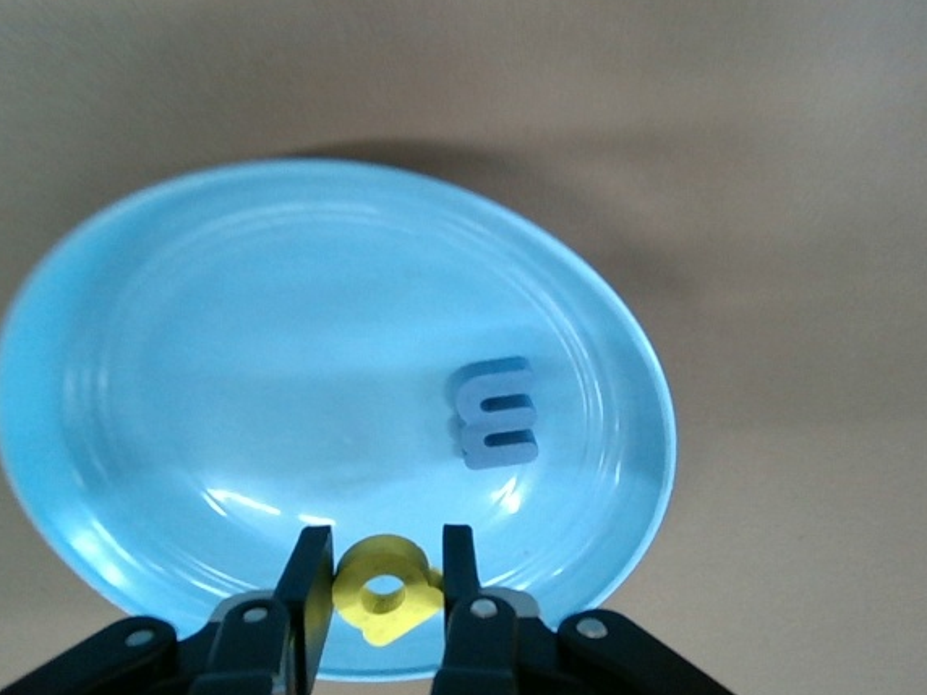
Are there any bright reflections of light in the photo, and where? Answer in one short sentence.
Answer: Yes, there are bright white glints on the glossy plate.
How wide does the hand have to open to take the yellow letter near x=384, y=588?
Answer: 2.4cm.
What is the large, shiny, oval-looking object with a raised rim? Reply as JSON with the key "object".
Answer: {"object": "plate"}
The blue plate near x=146, y=397 from the yellow letter near x=384, y=588, distance?
Answer: 9.6cm.
I'd like the distance from the camera to the yellow letter near x=384, y=588.
Answer: 15.4cm.
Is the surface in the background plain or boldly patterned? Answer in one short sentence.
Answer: The background surface is plain, with no bold pattern.
